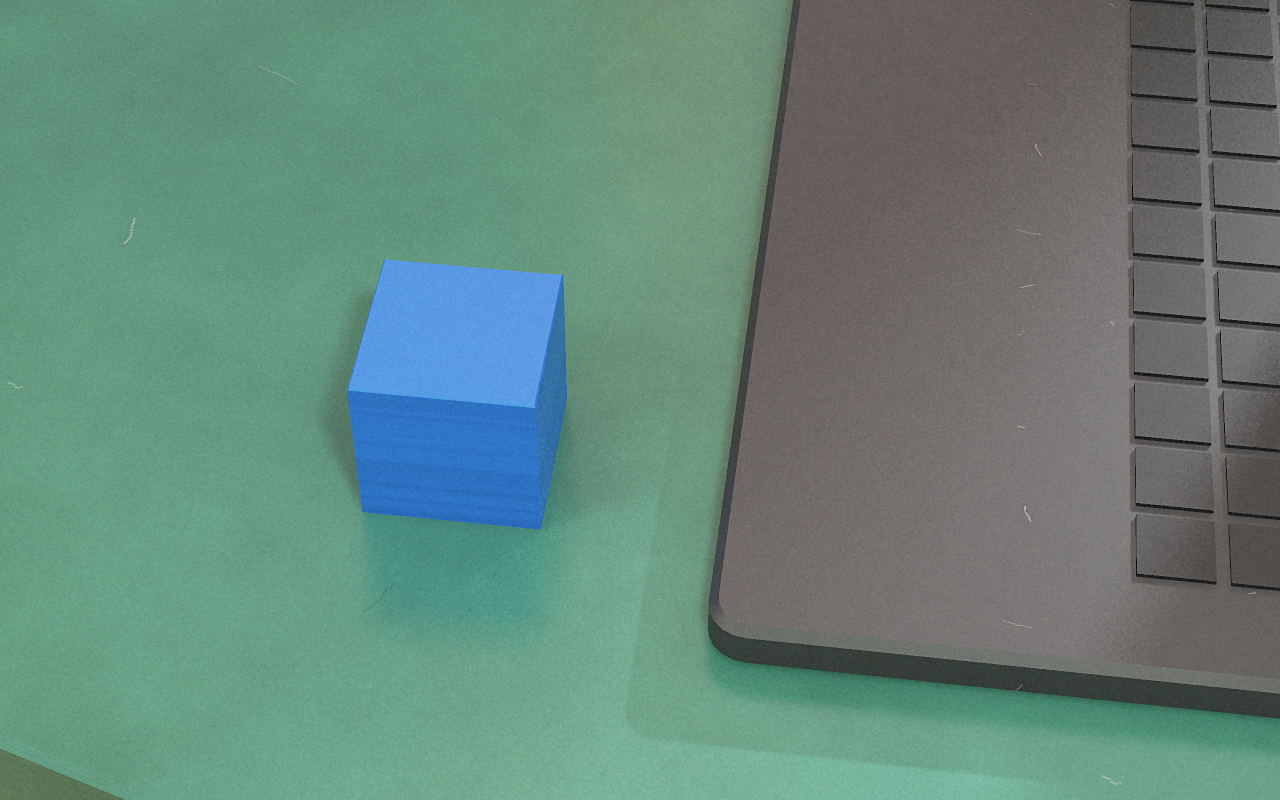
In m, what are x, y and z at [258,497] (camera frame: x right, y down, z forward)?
(-0.082, 0.021, 0.528)

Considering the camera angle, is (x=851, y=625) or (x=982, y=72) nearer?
(x=851, y=625)

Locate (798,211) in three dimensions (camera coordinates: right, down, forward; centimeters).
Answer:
(3.7, -4.4, 57.2)

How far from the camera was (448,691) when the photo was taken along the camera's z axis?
493mm

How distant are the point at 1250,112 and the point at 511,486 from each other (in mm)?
213

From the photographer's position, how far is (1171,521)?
50.7cm

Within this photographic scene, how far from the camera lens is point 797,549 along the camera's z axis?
1.649 feet

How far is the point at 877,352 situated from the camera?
54.1 centimetres

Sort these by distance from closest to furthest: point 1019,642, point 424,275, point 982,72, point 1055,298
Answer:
1. point 1019,642
2. point 424,275
3. point 1055,298
4. point 982,72

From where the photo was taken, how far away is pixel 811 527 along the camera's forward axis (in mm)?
507

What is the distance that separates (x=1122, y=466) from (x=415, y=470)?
14.9cm

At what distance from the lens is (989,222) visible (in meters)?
0.57

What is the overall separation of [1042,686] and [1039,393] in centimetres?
7.4

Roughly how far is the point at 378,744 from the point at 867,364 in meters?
0.14

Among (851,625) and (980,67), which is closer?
(851,625)

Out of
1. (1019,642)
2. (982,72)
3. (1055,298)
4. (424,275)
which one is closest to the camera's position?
(1019,642)

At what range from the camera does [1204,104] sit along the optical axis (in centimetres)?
59.9

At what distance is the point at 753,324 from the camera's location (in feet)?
1.80

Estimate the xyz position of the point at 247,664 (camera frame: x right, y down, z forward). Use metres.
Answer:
(-0.080, 0.054, 0.497)

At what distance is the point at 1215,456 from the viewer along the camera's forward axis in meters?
0.52

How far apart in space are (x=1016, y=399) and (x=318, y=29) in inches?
8.60

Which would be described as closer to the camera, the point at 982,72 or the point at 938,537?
the point at 938,537

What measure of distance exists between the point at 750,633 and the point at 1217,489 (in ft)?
0.35
